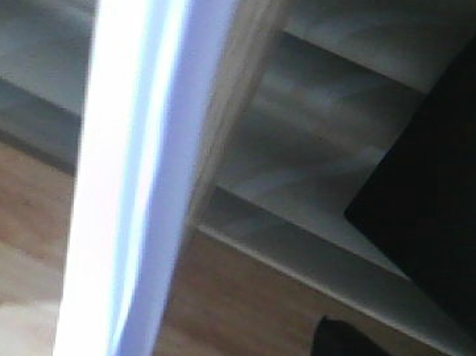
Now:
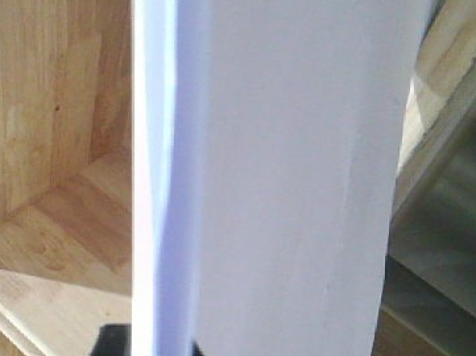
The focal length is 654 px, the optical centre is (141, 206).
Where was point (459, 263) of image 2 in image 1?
[290, 181]
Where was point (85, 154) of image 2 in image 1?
out of view
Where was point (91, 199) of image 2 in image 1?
out of view
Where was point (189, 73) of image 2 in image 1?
moved
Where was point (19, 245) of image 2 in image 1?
out of view
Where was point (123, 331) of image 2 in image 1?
on the gripper
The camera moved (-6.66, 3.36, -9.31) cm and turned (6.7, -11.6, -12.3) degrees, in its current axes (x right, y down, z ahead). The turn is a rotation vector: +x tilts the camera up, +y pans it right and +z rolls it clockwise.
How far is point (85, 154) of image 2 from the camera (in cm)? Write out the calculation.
Same point in image 1: out of view, so can't triangulate
Depth ≈ 74.3 cm
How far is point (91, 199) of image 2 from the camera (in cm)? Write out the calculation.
Same point in image 1: out of view, so can't triangulate
Depth ≈ 73.2 cm
